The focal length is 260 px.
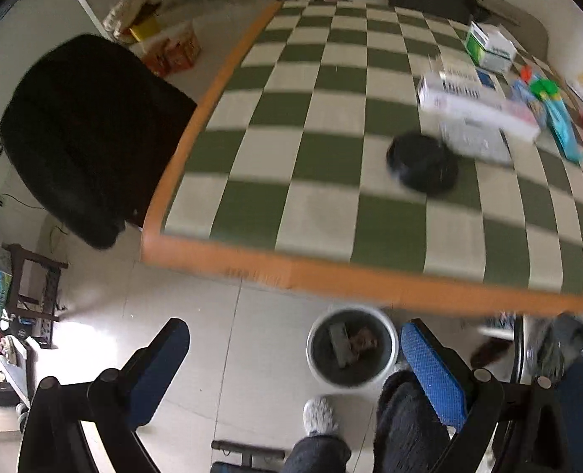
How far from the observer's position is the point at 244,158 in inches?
11.15

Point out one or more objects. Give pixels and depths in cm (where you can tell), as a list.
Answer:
- bin (353,348): 80.2 cm
- green-and-white carton (490,47)
- teal packet (559,122)
- table (334,99): 30.2 cm
- black round dish (422,164): 24.0 cm

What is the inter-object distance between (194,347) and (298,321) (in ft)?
1.478

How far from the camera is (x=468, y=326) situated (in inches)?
31.82

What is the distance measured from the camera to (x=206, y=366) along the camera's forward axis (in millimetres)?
904

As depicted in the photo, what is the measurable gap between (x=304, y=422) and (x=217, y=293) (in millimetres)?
611

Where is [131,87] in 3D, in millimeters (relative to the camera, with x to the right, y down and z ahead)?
(-460, -434, 544)

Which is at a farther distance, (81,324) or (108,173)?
(81,324)

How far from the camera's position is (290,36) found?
383mm

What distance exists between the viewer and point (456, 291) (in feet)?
0.706

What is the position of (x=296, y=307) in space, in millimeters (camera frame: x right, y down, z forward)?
(19, 266, 938)

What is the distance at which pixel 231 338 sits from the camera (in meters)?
0.931

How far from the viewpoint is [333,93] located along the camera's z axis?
12.06 inches

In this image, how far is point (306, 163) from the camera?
270 mm

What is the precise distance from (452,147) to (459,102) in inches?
3.39

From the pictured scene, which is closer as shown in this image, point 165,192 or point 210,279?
point 165,192

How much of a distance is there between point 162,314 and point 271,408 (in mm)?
609

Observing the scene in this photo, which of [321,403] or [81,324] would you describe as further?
[81,324]
